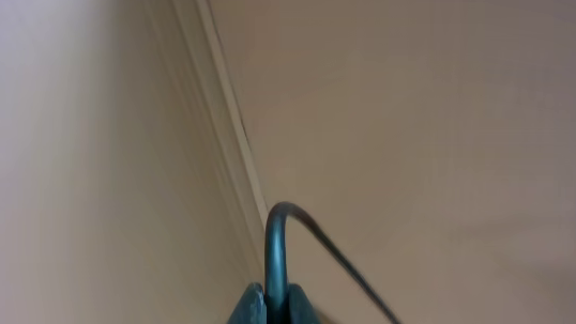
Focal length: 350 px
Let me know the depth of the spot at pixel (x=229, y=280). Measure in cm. 66.9cm
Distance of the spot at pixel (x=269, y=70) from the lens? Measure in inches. 16.5in
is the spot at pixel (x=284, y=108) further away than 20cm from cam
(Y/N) Y
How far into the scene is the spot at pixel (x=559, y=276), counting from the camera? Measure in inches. 10.6in
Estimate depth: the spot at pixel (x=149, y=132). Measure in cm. 48.7cm
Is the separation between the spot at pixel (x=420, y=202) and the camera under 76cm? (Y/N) Y
